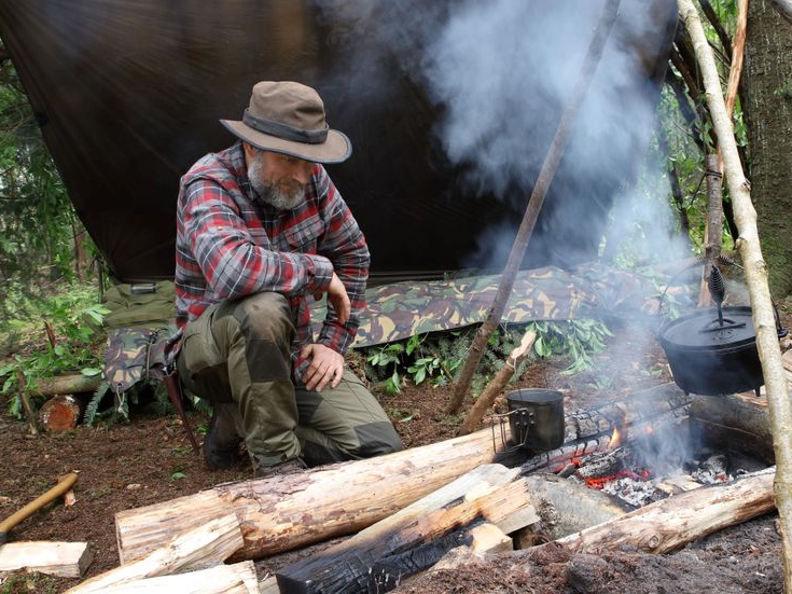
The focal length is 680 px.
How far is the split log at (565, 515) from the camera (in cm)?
226.4
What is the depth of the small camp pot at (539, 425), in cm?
266.2
